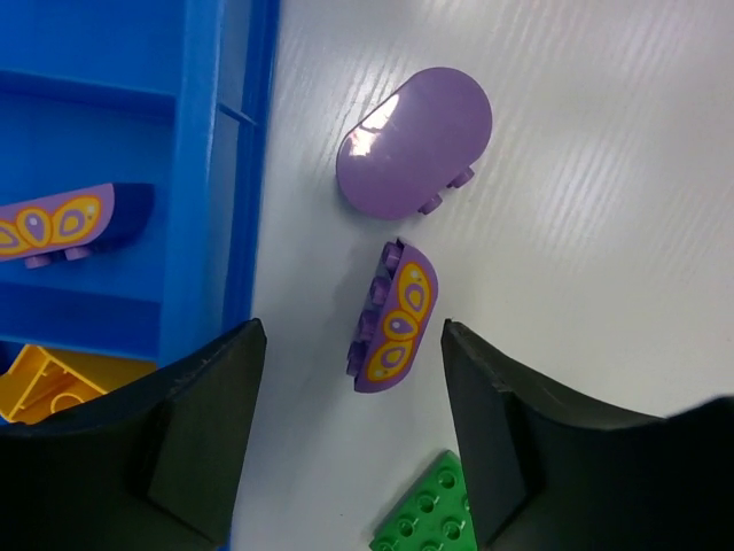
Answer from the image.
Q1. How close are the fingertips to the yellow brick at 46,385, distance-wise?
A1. 0.115 m

